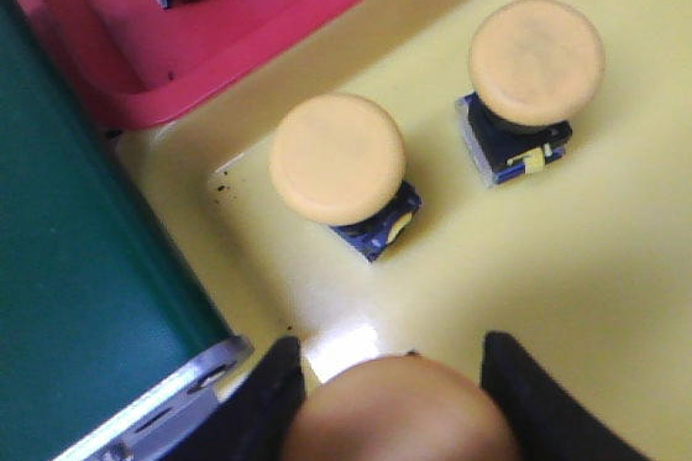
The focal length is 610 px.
> With x increasing rightward, is the step dx from the yellow tray at (633, 262) to the image centre positive?
Options: no | yes
no
> Would turning the camera to the left make the yellow tray at (633, 262) drift toward the edge of the frame?
Options: no | yes
yes
